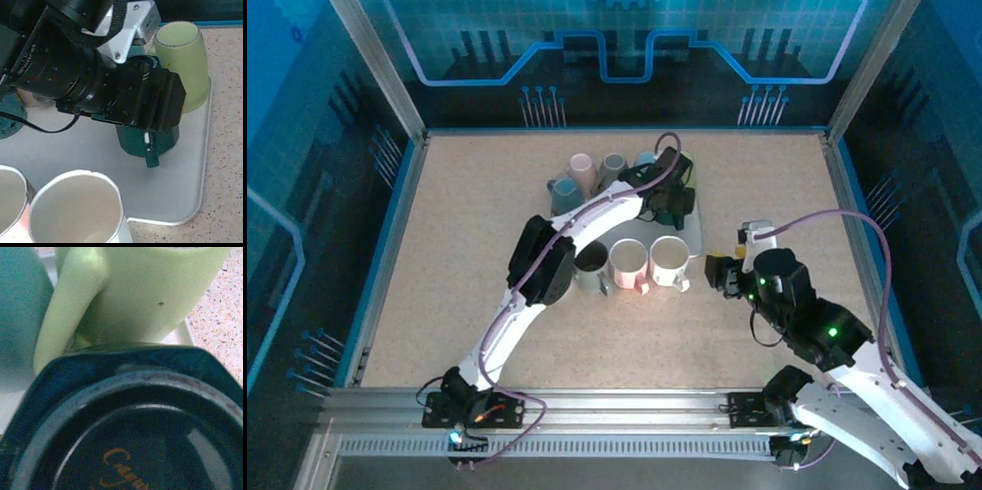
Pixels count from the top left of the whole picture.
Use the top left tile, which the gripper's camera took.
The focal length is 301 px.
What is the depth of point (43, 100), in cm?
49.1
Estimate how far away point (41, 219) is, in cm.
27.1
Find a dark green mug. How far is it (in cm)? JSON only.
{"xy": [147, 144], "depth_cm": 34.7}
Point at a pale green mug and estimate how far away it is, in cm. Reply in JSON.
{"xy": [183, 64], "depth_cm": 37.6}
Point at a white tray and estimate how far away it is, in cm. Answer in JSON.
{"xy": [191, 184], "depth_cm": 36.8}
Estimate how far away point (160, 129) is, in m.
0.30
